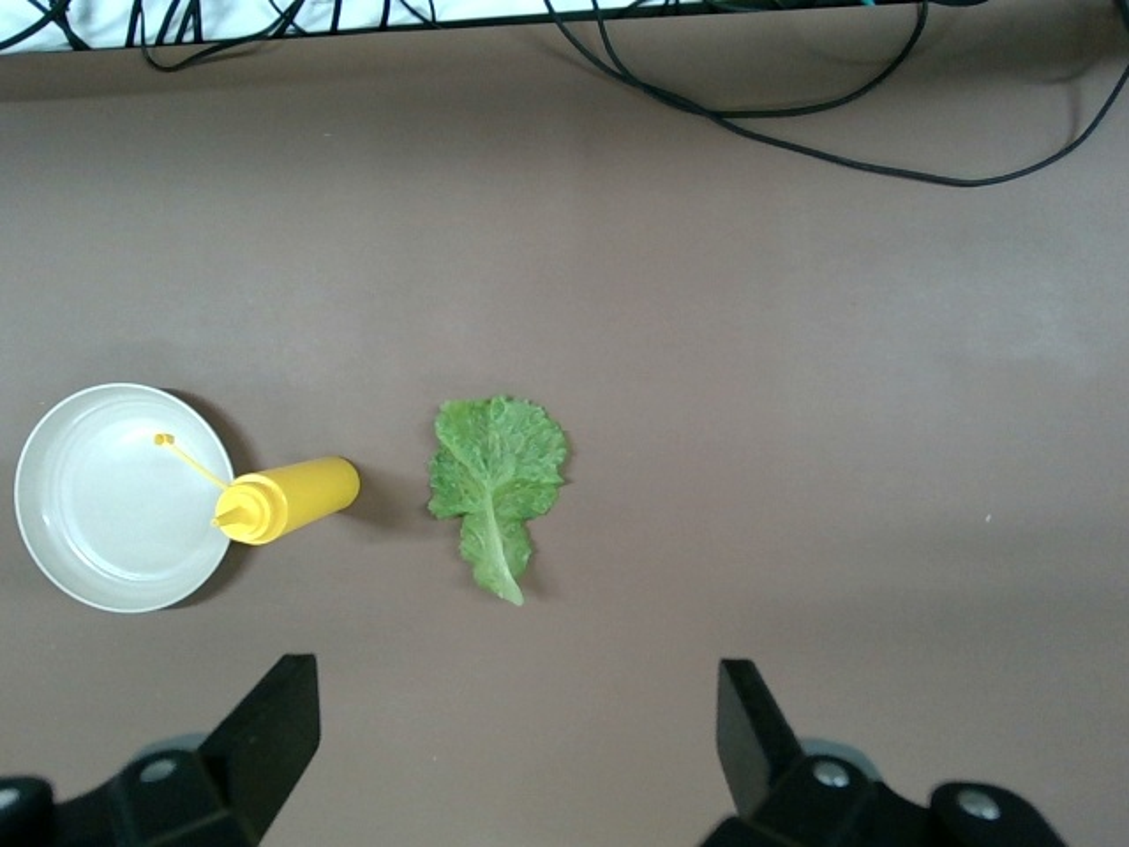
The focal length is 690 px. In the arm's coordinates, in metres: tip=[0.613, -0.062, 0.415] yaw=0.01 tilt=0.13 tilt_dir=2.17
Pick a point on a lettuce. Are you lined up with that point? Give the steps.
Lettuce: at (498, 486)
Where the gripper would land: (589, 494)
Offset right in the picture ≈ -0.073 m
Offset up in the picture ≈ 0.010 m
Picture right, in the arm's axes = (cos(yaw), sin(yaw)) = (cos(0.01), sin(0.01)) = (1.000, 0.010)
Picture up, in the arm's axes = (-sin(yaw), cos(yaw)) = (-0.010, 1.000)
Move = offset right * picture right + offset up * picture up = -0.073 * (1.000, 0.010) + 0.010 * (-0.010, 1.000) = (-0.073, 0.009) m
New position = tip + move = (0.613, -0.062) + (-0.073, 0.009) = (0.540, -0.053) m
Length of the move = sqrt((-0.073)^2 + 0.009^2) = 0.074 m
Lined up (within 0.02 m)? 0.074 >= 0.02, so no
